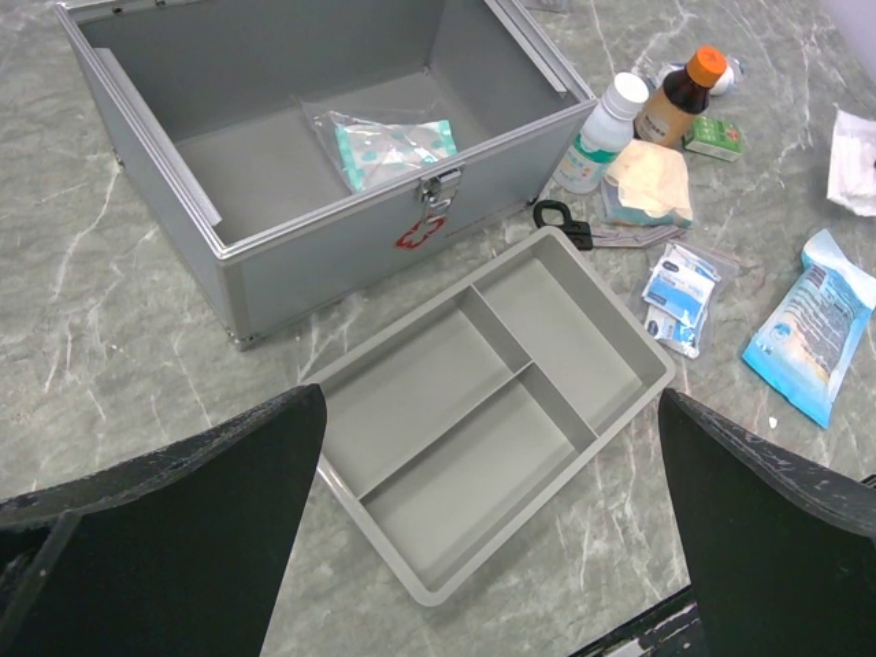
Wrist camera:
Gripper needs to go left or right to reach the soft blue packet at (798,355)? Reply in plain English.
To bring the tool in line with the soft blue packet at (798,355), nudge it right.

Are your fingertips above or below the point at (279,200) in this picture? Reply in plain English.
In the picture, the fingertips are below the point at (279,200).

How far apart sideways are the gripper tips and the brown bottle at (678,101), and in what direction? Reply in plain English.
Centering the tool tip on the brown bottle at (678,101) calls for a sideways translation of 0.142 m right.

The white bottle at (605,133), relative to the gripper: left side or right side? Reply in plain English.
Relative to my fingers, the white bottle at (605,133) is on my right.

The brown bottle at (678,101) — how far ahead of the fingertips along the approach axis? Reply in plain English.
The gripper's remaining advance to be level with the brown bottle at (678,101) is 0.385 m.

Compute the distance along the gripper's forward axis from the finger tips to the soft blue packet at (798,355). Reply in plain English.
The remaining forward travel before the fingers are even with the soft blue packet at (798,355) is 0.224 m.

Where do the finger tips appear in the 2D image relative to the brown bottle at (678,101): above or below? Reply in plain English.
The finger tips appear below the brown bottle at (678,101) in the 2D image.

